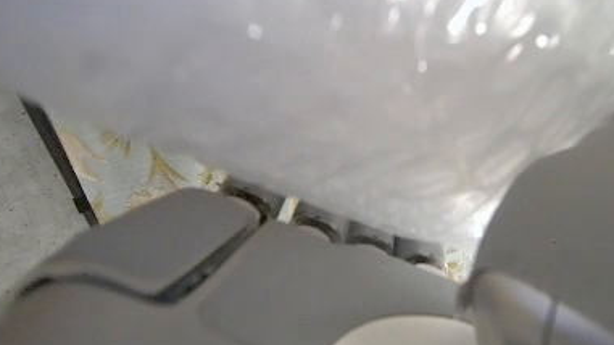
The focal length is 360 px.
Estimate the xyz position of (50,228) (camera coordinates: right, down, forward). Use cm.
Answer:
(-39.2, 8.1, 69.1)

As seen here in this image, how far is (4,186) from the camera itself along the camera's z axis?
690 millimetres

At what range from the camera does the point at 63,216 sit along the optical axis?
681mm

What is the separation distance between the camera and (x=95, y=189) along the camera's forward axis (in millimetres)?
658

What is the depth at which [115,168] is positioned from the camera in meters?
0.642

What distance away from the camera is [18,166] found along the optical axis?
686mm

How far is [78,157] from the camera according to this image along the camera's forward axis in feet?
2.138

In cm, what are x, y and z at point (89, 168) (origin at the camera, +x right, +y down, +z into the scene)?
(-32.1, -0.7, 65.2)

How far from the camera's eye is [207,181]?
2.015 feet

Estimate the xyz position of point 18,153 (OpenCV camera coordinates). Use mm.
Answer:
(-430, -28, 683)

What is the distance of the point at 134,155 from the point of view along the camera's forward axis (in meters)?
0.630

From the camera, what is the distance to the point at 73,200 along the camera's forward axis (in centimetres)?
67.2
